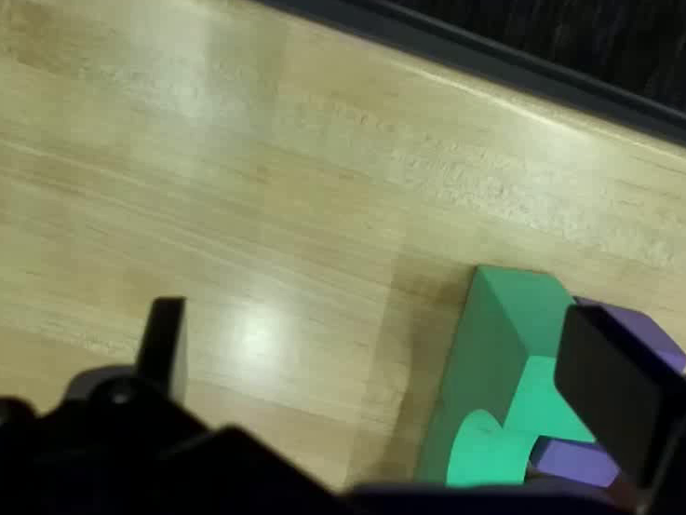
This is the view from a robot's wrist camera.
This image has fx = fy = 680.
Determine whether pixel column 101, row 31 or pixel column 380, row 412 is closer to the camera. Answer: pixel column 101, row 31
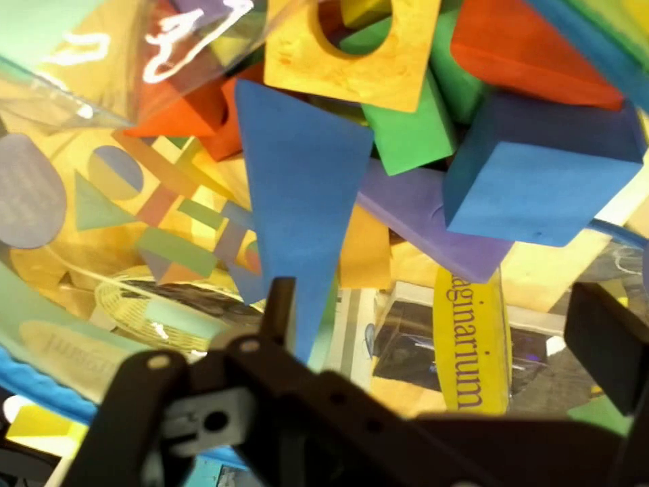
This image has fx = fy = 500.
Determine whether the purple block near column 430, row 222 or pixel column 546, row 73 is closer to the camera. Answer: pixel column 546, row 73
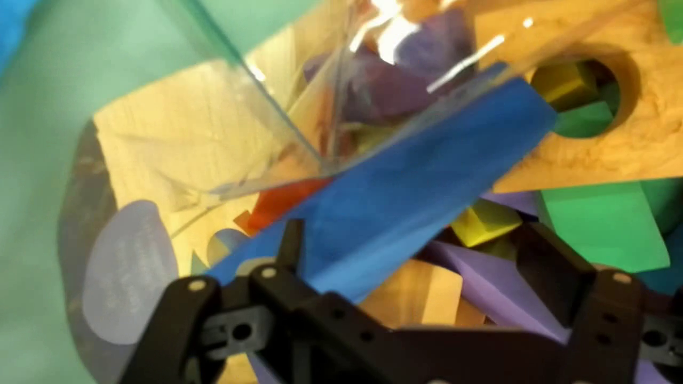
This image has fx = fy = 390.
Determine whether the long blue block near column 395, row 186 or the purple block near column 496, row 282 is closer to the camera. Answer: long blue block
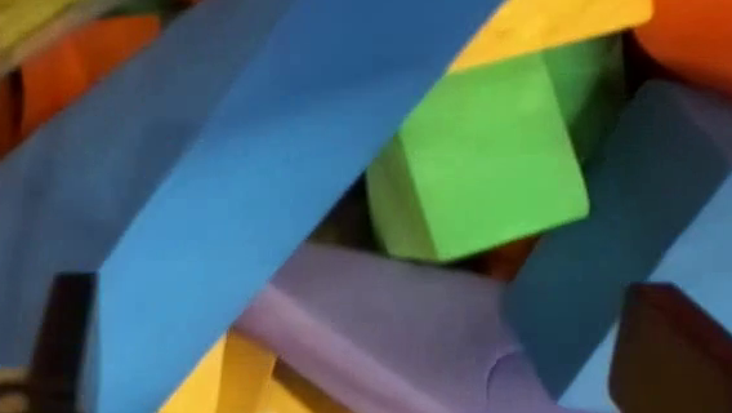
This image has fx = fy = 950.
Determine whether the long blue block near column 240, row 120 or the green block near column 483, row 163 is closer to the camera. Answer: long blue block
